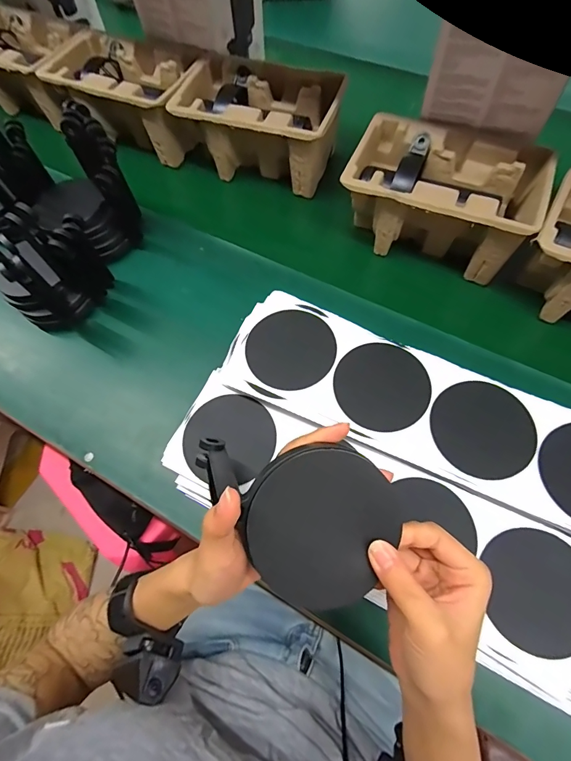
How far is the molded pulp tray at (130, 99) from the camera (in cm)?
62.0
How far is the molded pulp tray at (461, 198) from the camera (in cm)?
49.5
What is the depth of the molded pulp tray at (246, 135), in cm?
57.9
